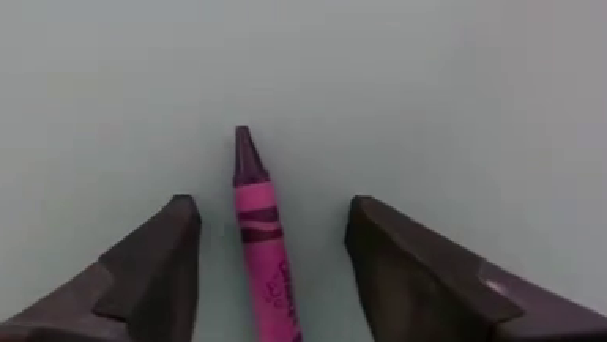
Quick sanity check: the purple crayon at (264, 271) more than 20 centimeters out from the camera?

No.

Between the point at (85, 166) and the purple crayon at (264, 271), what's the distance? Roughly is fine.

roughly 5 centimeters

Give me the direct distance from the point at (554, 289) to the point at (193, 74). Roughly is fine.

My estimate is 9 centimeters.

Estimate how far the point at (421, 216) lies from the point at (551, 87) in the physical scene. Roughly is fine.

Best guess: 4 centimeters.

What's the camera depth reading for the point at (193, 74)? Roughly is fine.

The point at (193, 74) sits about 11 centimeters away.

